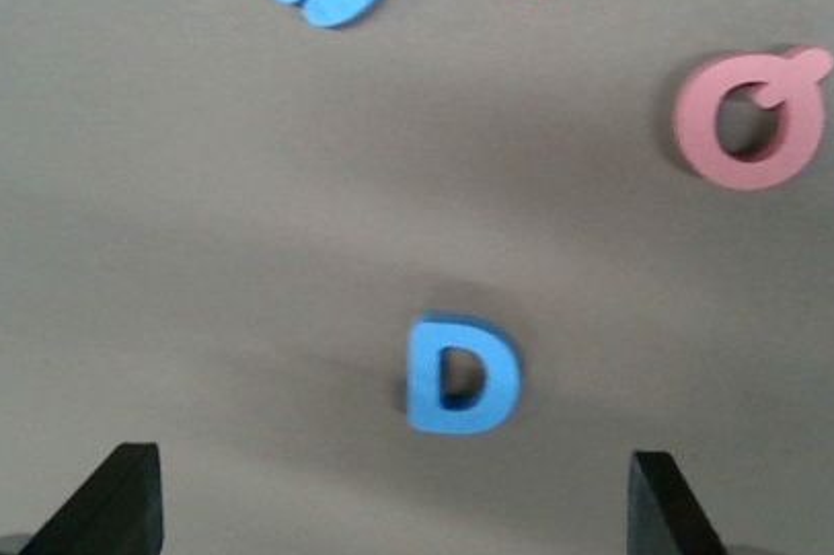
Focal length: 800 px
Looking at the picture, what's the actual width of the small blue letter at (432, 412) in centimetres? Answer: 2.8 centimeters
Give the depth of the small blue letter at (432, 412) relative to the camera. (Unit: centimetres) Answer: 20.9 centimeters
